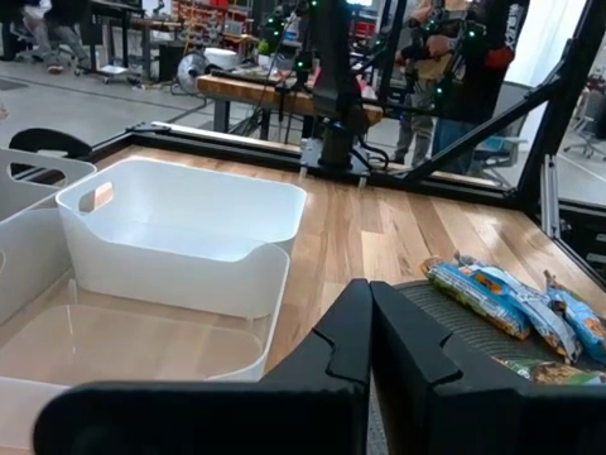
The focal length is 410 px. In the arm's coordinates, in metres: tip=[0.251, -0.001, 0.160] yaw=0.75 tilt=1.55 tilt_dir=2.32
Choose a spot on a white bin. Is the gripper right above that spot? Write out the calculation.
White bin: at (183, 240)
Where the gripper would land: below the picture
Offset right in the picture ~ -0.156 m
Offset up in the picture ~ 0.309 m
Picture right, in the arm's axes = (cos(yaw), sin(yaw)) = (cos(0.75), sin(0.75)) = (0.732, 0.682)
Picture up, in the arm's axes = (-sin(yaw), cos(yaw)) = (-0.682, 0.732)
Move = offset right * picture right + offset up * picture up = -0.156 * (0.732, 0.682) + 0.309 * (-0.682, 0.732) = (-0.325, 0.120) m
Target = tip + move = (0.251, -0.001) + (-0.325, 0.120) = (-0.074, 0.119) m
Length of the move = sqrt((-0.325)**2 + 0.120**2) = 0.346 m
Lined up (within 0.02 m)? 0.346 >= 0.02, so no
